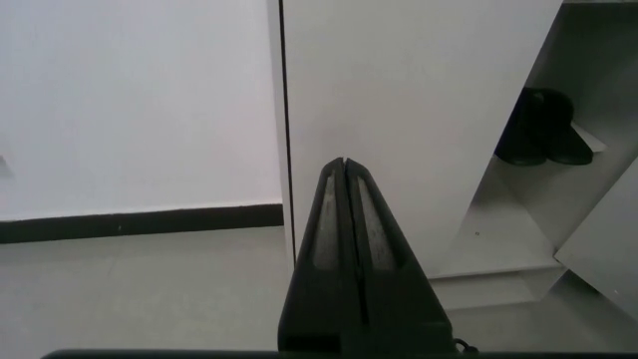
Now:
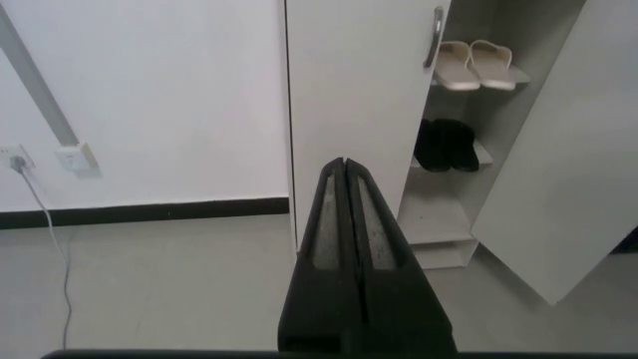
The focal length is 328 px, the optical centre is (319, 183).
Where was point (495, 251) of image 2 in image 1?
[608, 292]
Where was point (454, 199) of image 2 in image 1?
[520, 208]
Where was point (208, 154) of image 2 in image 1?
[165, 142]
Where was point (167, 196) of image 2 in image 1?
[114, 204]
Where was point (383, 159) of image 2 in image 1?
[448, 139]
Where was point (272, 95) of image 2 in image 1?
[255, 49]
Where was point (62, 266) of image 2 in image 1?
out of view
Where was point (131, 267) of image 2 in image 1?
[55, 307]
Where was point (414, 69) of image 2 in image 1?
out of view
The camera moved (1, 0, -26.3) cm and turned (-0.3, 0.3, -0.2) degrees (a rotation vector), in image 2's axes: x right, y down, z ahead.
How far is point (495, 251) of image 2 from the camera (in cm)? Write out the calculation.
In image 1: (608, 292)
Lens distortion: small
With the camera's turn undone = (608, 292) rotated by (0.3, -0.3, 0.2) degrees = (604, 291)
Parallax in x = 604 - 495 = 109 px
Pixels from centre = 604 - 319 = 285 px
Depth = (focal length × move right - pixels from centre × move ahead) / parallax = (328 × 1 - 285 × (-26.3)) / 109 = (328 - (-7495.5)) / 109 = 7823.5 / 109 = 71.8 cm
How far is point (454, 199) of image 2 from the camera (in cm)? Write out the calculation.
In image 1: (520, 208)
Lens distortion: small
With the camera's turn undone = (520, 208) rotated by (0.3, -0.3, 0.2) degrees = (517, 207)
Parallax in x = 517 - 454 = 63 px
Pixels from centre = 517 - 319 = 198 px
Depth = (focal length × move right - pixels from centre × move ahead) / parallax = (328 × 1 - 198 × (-26.3)) / 63 = (328 - (-5207.4)) / 63 = 5535.4 / 63 = 87.9 cm
